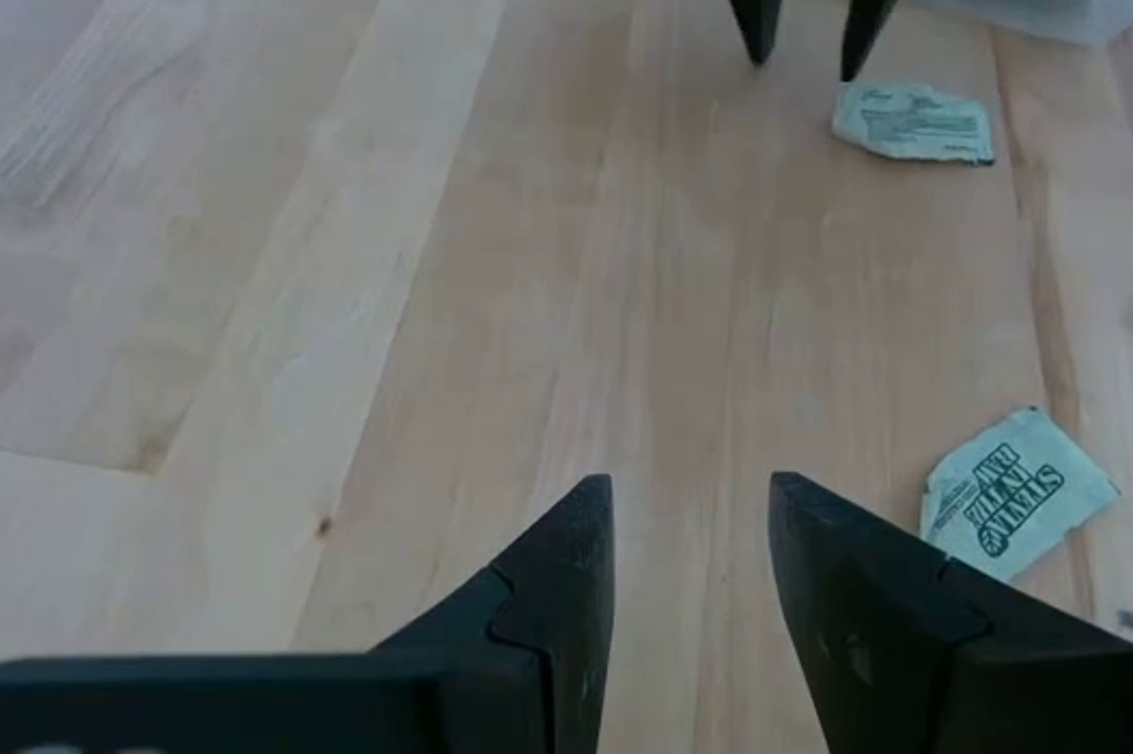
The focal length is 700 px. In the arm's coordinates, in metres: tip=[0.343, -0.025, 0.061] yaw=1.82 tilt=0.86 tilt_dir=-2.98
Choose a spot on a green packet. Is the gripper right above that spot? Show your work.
Green packet: pixel (1019, 485)
Going straight down, the gripper lands at: (636, 585)
Error right in the image ≈ 0.100 m
Error up in the image ≈ 0.026 m
Image right, in the arm's axes = (cos(yaw), sin(yaw)) = (cos(1.82), sin(1.82)) = (-0.247, 0.969)
Image up, in the arm's axes = (-sin(yaw), cos(yaw)) = (-0.969, -0.247)
Move = error right × image right + error up × image up = 0.100 × (-0.247, 0.969) + 0.026 × (-0.969, -0.247) = (-0.050, 0.090) m
Goal = tip + move = (0.343, -0.025) + (-0.050, 0.090) = (0.293, 0.065) m
Distance to move = √((-0.050)² + 0.090²) = 0.103 m
Lined up (within 0.02 m)? 0.103 ≥ 0.02, so no
